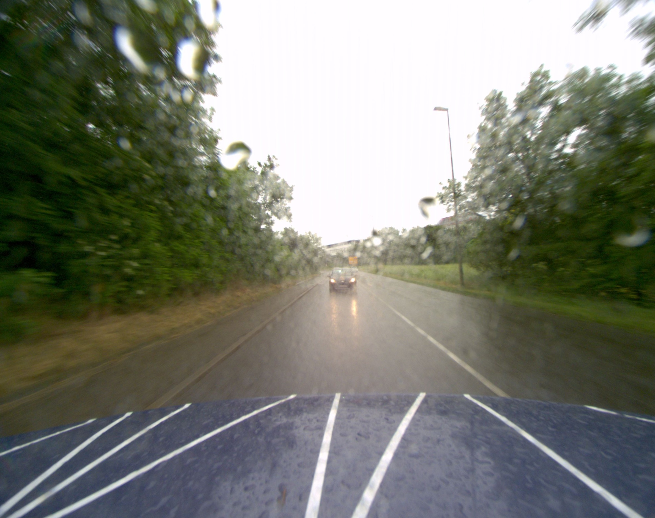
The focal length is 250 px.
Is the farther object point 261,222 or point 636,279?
point 261,222

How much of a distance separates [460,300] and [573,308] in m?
3.65

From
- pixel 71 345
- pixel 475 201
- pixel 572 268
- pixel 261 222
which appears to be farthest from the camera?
pixel 261 222

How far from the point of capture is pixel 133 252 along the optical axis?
6.77 m

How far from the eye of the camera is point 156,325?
22.5ft

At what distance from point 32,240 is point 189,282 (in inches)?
145

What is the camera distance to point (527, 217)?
36.6ft

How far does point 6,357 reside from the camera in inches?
161

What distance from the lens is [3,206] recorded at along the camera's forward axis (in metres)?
4.57

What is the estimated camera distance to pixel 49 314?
530 centimetres

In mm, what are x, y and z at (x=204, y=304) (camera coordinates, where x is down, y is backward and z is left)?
(1746, -9803, 4691)

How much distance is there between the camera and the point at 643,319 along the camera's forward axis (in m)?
5.14

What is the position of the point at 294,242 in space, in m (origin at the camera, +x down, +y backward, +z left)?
(-2.75, -43.67, 5.63)

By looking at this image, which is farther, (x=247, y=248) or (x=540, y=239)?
(x=247, y=248)

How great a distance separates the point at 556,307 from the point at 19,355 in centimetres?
1275

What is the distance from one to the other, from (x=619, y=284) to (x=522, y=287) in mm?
3395

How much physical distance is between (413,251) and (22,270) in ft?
203

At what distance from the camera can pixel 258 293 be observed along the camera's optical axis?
48.5 ft

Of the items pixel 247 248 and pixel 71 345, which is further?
pixel 247 248

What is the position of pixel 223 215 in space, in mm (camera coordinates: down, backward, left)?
(-1914, -11453, 4619)

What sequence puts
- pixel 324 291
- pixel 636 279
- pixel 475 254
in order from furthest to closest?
pixel 324 291 → pixel 475 254 → pixel 636 279

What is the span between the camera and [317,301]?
39.6 ft

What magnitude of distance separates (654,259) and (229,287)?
16.0m
